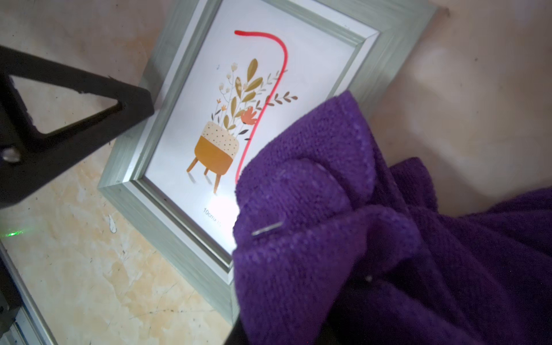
Input: How far does the camera sit from the surface at column 280, row 98?
A: 12.2 centimetres
B: 6.6 centimetres
Output: A: 12.2 centimetres
Input: Let me know the depth of the surface at column 146, row 113.
A: 4.1 centimetres
B: 12.6 centimetres
C: 8.6 centimetres
D: 5.9 centimetres
Output: B: 12.6 centimetres
Input: How far is the surface at column 424, row 203 from me, looking through this camera?
A: 9.4 centimetres
B: 5.5 centimetres
Output: A: 9.4 centimetres
Input: Could you estimate how far the surface at column 230, row 316 is from the camera?
A: 63.9 centimetres
B: 29.1 centimetres
C: 13.2 centimetres
Output: C: 13.2 centimetres
Input: What depth would a depth sensor at the camera report for the surface at column 145, row 132?
A: 9.4 centimetres
B: 22.5 centimetres
C: 6.1 centimetres
D: 14.6 centimetres
Output: D: 14.6 centimetres
Input: The surface at column 484, row 221 closer than 16 centimetres to the lens?
A: No
B: Yes
Output: B: Yes
Input: Give me the direct distance from the surface at column 230, row 316 to the surface at column 280, row 98.
A: 3.8 centimetres
B: 14.0 centimetres
C: 7.3 centimetres
Output: B: 14.0 centimetres
Input: How far away from the viewer does the surface at column 397, row 87 sit?
A: 17.2 centimetres
B: 10.6 centimetres
Output: B: 10.6 centimetres
